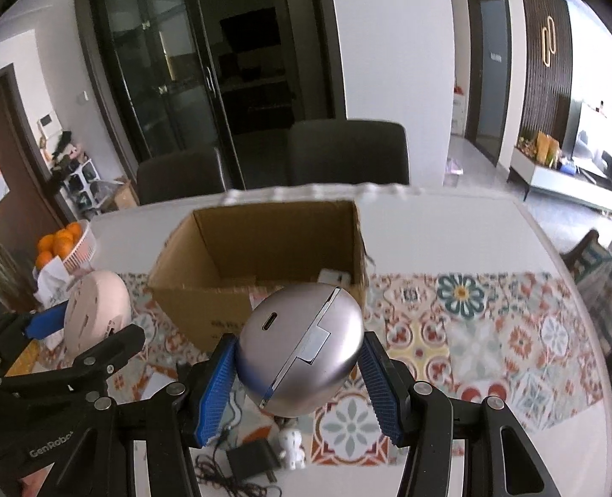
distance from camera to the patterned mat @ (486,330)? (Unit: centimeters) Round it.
Roughly 32 cm.
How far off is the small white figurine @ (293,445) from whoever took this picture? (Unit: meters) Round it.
Roughly 0.23 m.
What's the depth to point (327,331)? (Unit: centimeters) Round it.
Roughly 10 cm.
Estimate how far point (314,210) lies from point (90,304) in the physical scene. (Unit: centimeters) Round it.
Roughly 27 cm.
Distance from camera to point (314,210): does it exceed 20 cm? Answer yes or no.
Yes.
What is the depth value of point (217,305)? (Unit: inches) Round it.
Roughly 10 in.
